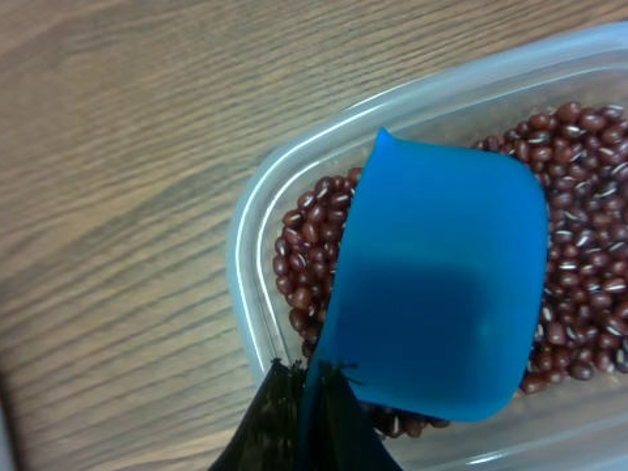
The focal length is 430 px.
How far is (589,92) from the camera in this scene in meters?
0.183

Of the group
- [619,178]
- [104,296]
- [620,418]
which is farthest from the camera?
[104,296]

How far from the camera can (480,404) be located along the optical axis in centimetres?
12.1

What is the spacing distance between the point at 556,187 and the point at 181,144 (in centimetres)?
16.4

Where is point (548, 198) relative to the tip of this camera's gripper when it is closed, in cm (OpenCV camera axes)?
(8.6, -4.8, 6.0)

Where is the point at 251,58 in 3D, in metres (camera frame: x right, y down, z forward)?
(-0.030, -0.086, 0.204)

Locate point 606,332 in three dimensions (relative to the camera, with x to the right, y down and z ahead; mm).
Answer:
(100, 33, 144)

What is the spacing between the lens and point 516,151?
156mm

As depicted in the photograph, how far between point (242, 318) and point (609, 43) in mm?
201

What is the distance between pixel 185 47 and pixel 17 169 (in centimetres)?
10.6

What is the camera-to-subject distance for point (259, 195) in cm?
19.8

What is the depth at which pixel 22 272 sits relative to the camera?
21.3 cm

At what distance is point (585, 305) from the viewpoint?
0.148m

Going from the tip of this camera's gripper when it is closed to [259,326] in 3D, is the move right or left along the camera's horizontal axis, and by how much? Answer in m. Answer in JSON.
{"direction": "left", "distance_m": 0.025}

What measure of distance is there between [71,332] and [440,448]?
18.1cm

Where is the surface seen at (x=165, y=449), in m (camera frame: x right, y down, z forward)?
(-0.070, 0.100, 0.199)

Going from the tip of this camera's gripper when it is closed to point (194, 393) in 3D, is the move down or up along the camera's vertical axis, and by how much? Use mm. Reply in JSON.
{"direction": "down", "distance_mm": 39}

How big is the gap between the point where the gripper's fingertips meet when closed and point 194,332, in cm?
12.0

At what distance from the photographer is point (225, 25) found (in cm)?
20.7

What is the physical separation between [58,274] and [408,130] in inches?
7.23

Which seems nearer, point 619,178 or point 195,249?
point 619,178

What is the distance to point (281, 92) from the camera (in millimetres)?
201

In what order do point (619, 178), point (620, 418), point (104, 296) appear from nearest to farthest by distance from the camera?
point (619, 178) → point (620, 418) → point (104, 296)

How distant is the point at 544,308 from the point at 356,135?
10.5 centimetres

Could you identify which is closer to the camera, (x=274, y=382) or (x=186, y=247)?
(x=274, y=382)

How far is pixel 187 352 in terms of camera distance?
0.656ft

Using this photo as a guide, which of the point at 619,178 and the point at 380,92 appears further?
the point at 380,92
